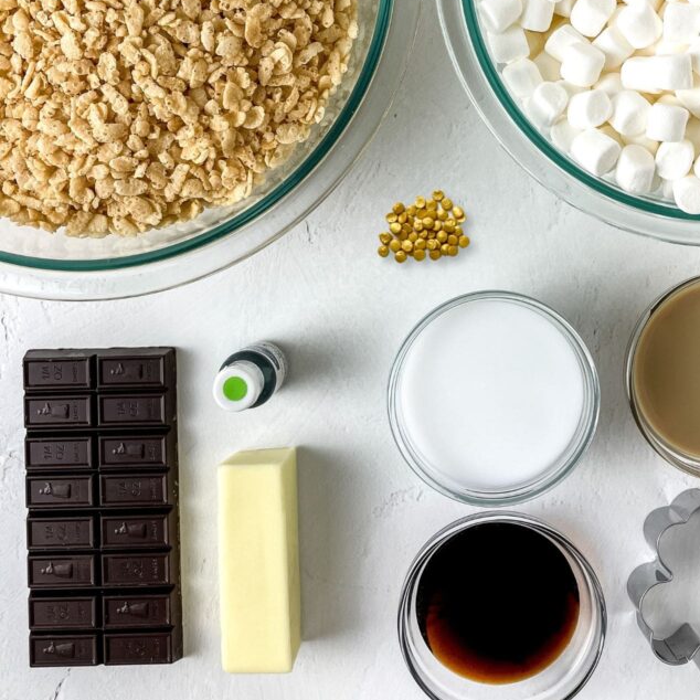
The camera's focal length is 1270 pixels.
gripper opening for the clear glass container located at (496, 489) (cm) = 10
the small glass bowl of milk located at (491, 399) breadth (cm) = 10
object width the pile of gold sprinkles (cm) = 4
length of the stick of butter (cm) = 11
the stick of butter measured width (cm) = 4
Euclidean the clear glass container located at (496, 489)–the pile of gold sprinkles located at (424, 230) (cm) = 13
